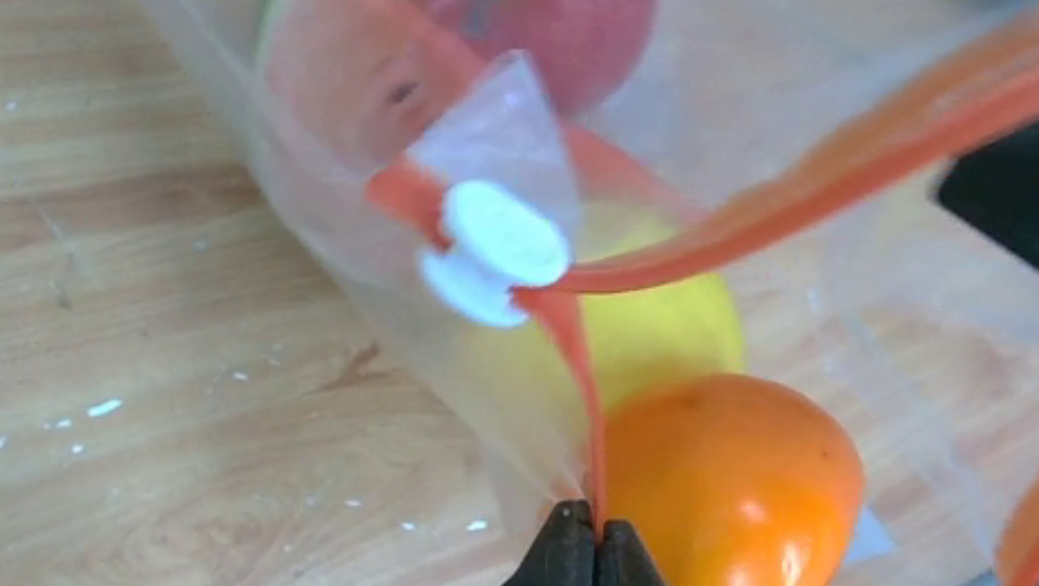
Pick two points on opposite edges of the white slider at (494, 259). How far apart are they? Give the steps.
Physical size ≈ 1.6 cm
Edge pixels: (442, 225), (540, 288)
Apparent size = √((540 − 442)² + (288 − 225)²) = 117 px
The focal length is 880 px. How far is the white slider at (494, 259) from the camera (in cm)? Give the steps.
Depth = focal length × physical size ÷ apparent size = 880 × 1.6 ÷ 117 = 12.0 cm
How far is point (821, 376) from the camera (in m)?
0.41
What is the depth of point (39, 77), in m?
0.23
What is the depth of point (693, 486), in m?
0.17
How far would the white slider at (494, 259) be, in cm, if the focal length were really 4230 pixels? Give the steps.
Depth = focal length × physical size ÷ apparent size = 4230 × 1.6 ÷ 117 = 57.8 cm
